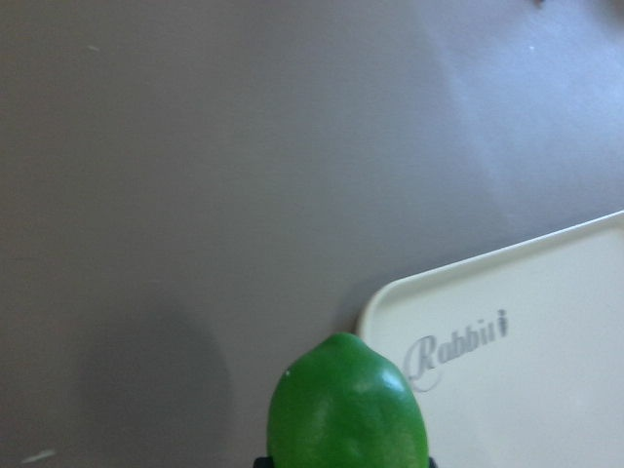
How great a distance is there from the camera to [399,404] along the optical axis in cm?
13.7

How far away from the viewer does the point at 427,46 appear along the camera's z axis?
35.1 cm

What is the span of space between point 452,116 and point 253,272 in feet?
0.657

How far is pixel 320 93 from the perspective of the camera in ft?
0.967

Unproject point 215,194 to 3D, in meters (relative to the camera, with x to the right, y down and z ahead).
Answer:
(-0.052, -0.023, 0.244)

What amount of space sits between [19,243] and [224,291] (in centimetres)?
9.3

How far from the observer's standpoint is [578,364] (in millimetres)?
306

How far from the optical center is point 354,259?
0.870 ft

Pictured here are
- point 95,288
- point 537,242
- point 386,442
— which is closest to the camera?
point 386,442

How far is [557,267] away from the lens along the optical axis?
32.8 cm

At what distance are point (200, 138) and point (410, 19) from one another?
209 millimetres

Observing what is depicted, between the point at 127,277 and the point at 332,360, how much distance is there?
116 millimetres

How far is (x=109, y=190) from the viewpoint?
222mm

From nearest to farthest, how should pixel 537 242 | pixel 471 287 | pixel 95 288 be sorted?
pixel 95 288
pixel 471 287
pixel 537 242

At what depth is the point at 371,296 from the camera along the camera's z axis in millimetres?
259

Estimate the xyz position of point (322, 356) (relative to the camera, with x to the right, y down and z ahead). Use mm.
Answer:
(3, 40, 151)

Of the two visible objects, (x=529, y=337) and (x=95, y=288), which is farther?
(x=529, y=337)

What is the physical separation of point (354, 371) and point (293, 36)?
0.238 metres

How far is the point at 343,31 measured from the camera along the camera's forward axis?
0.321 m

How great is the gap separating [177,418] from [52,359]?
5.9cm

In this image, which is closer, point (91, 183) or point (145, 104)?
point (91, 183)

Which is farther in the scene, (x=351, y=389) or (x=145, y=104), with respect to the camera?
(x=145, y=104)

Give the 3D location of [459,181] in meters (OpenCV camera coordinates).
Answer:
(0.104, -0.039, 0.319)
